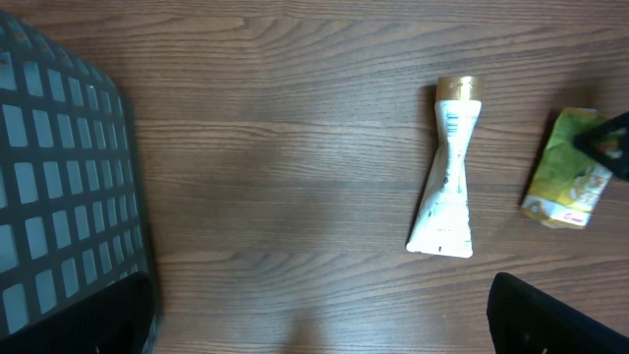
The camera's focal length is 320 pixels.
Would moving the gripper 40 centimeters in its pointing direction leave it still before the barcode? no
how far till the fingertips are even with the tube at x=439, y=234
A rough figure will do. Roughly 24 centimeters.
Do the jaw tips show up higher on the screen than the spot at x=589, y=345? Yes.
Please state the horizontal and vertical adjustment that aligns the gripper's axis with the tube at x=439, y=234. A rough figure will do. 15 centimeters to the right / 15 centimeters down.
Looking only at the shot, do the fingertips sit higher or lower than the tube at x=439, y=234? Lower.
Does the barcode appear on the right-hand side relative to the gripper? yes
